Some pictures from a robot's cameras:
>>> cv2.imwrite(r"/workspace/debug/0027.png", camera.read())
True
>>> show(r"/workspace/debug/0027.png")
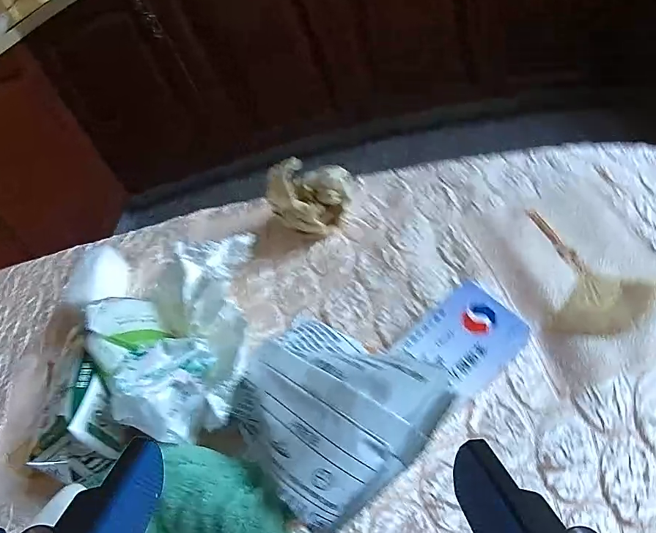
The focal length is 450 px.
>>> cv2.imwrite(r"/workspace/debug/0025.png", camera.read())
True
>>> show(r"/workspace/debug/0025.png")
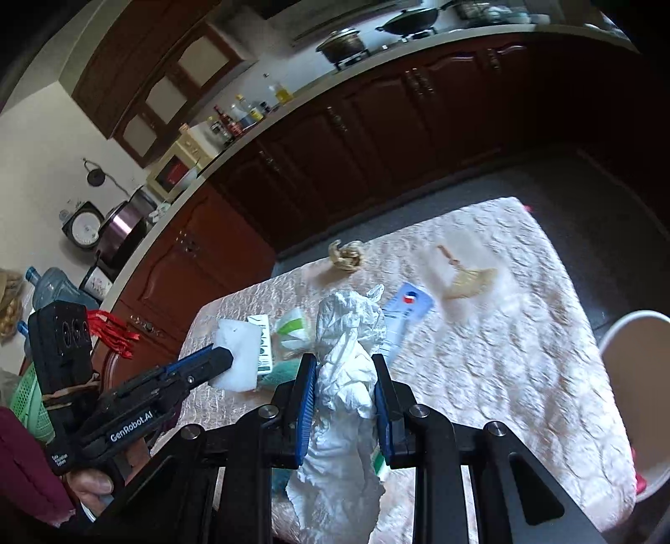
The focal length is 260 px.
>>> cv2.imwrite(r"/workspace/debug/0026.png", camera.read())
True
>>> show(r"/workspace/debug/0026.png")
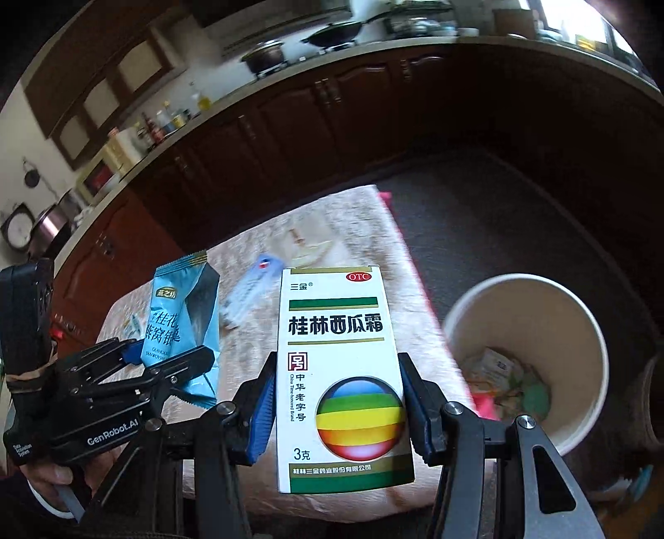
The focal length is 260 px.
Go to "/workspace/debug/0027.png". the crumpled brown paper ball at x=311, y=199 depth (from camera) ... 30.2 cm
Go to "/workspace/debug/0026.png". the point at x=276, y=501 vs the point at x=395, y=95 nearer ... The point at x=276, y=501
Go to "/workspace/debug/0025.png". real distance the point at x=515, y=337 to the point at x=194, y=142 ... 181.8 cm
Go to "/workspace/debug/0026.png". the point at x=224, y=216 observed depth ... 138.0 cm
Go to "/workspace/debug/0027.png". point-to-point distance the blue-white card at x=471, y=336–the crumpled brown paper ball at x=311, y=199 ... 14.0 cm
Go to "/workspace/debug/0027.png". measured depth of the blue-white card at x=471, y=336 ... 22.8 cm
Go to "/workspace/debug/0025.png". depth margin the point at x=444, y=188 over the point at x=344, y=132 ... 20.3 cm
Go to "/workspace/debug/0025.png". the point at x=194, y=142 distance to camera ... 124.7 cm
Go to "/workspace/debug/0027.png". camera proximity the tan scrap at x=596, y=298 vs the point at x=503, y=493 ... The point at x=503, y=493
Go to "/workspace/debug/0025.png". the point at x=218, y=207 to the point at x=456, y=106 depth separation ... 39.4 cm
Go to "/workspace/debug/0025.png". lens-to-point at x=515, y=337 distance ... 21.3 cm
